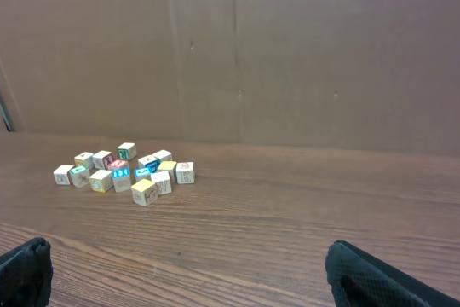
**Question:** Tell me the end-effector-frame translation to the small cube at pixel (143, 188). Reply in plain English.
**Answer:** Measured from the fingertips in gripper coordinates, the small cube at pixel (143, 188) lies 8.6 centimetres to the left, 17.1 centimetres down and 31.4 centimetres forward.

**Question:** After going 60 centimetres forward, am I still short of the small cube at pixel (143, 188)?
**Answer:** Nope

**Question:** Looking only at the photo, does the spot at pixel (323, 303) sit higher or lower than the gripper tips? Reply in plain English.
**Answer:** In the photo, the spot at pixel (323, 303) appears lower than the gripper tips.

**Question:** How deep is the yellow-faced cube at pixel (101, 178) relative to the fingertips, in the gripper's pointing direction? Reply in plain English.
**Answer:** Around 36.3 centimetres forward.

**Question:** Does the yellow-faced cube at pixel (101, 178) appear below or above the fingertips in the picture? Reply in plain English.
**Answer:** In the picture, the yellow-faced cube at pixel (101, 178) is above the fingertips.

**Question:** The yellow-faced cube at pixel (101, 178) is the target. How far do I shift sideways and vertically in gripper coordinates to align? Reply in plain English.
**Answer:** To center the yellow-faced cube at pixel (101, 178) on the tool axis, the gripper moves 17.2 centimetres to the left and 18.0 centimetres down.

